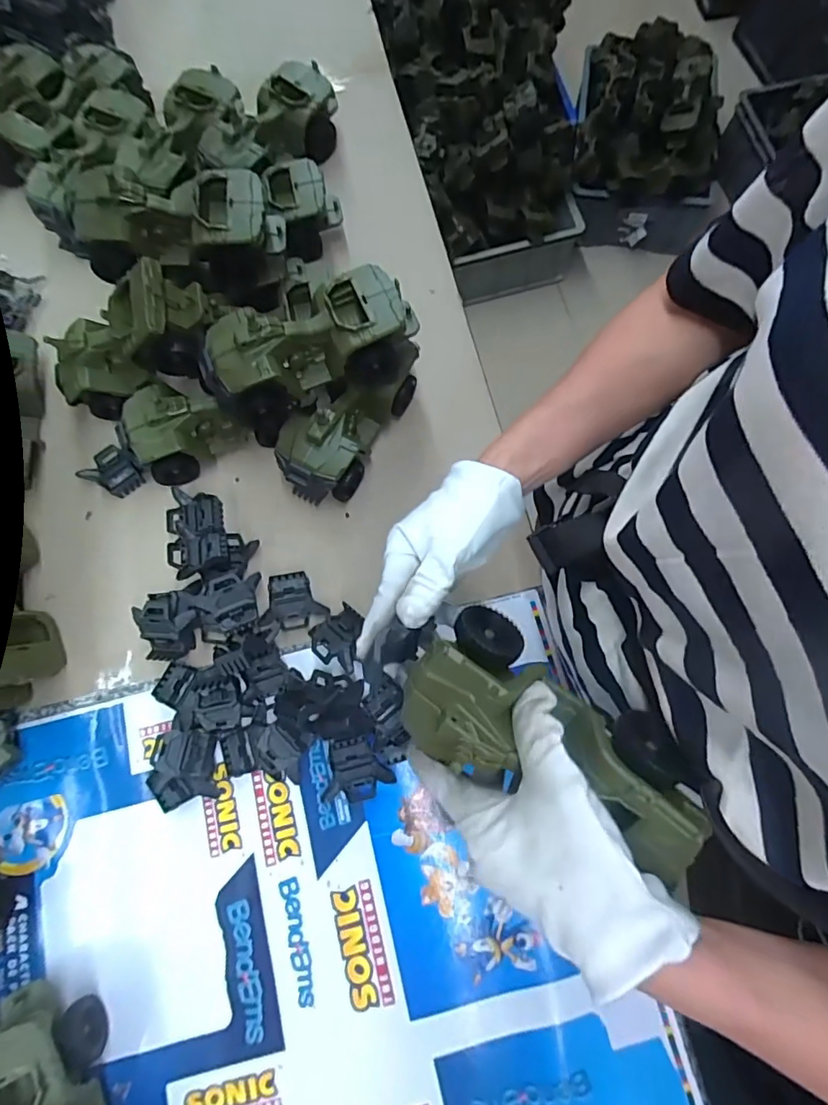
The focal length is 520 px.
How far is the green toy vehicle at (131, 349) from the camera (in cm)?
51.6
